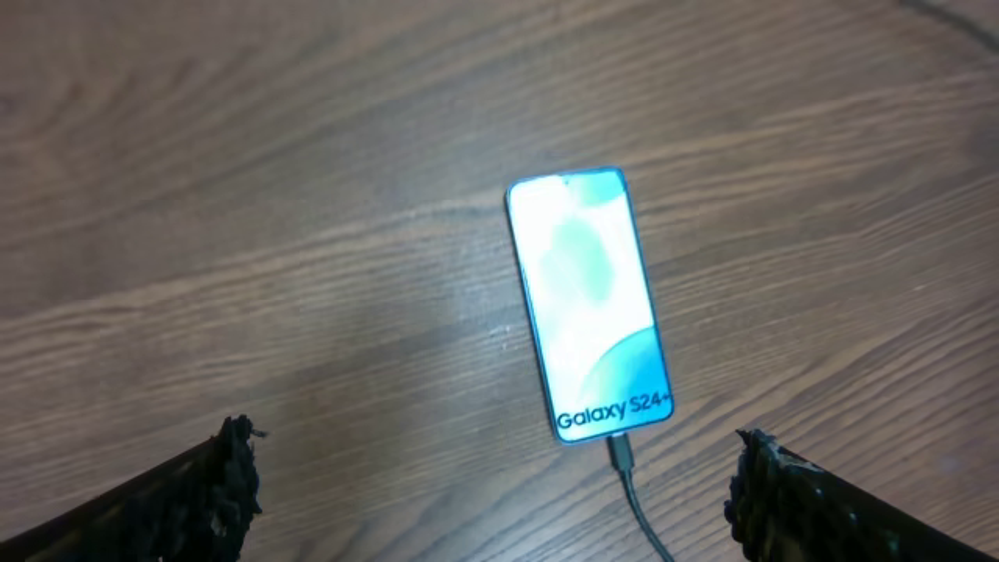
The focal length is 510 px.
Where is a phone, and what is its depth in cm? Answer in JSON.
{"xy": [590, 309], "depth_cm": 30.5}
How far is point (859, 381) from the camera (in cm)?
33.3
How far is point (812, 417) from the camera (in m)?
0.326
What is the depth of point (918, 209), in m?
0.352
